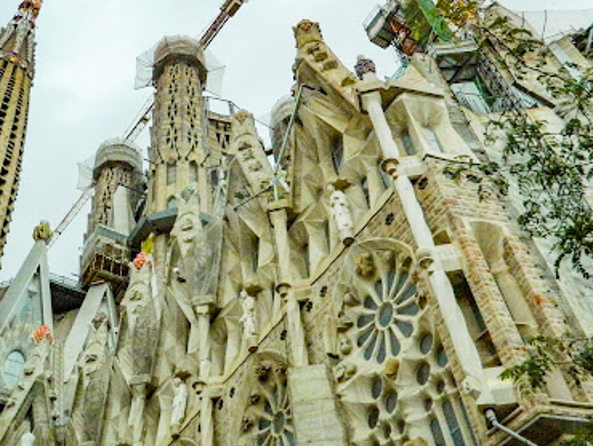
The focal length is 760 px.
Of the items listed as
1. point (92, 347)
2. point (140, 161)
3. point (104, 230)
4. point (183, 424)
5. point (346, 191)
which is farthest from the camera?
point (140, 161)

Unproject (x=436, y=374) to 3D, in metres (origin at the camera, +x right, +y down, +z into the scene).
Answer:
(1.63, 1.77, 9.31)

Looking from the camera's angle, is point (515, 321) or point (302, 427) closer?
point (515, 321)

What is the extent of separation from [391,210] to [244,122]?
9720 mm

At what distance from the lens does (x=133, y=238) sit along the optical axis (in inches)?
1902

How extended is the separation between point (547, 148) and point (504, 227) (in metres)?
1.53

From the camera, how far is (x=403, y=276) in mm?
10663

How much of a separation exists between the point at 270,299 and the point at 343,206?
3.00 m

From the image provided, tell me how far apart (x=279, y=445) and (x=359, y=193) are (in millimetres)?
4211

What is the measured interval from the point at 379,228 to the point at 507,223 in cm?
194

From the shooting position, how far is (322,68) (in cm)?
1429

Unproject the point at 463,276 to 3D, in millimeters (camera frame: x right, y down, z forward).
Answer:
(1942, 618, 9221)

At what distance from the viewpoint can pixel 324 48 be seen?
14.8m

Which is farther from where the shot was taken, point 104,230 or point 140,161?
point 140,161

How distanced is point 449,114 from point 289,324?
4.20 meters

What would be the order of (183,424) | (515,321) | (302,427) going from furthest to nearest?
(183,424) > (302,427) > (515,321)

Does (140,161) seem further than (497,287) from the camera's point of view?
Yes

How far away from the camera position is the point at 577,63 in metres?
16.4

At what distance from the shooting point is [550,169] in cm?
792

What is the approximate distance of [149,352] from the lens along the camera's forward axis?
61.4ft

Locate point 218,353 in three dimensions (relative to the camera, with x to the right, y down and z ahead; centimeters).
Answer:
(-162, 270, 1593)

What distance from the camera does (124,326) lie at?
22.7 m

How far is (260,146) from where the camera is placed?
1883cm
